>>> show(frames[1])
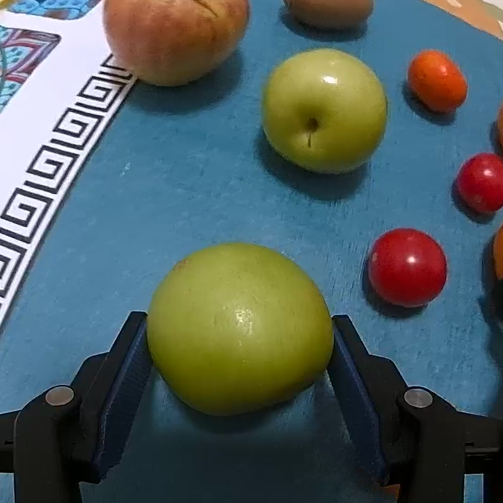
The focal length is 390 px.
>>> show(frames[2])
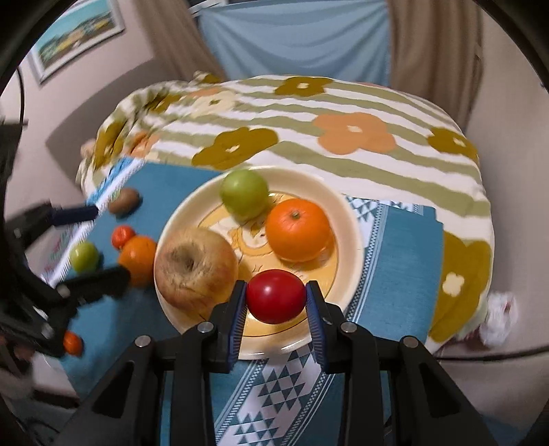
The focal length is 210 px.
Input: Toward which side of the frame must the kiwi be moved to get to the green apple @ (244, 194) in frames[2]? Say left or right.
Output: Right
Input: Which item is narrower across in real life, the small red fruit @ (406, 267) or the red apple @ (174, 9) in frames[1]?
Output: The small red fruit
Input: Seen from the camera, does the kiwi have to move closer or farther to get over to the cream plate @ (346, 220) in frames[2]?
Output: Closer
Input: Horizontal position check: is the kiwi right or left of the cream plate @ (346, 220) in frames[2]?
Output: Left
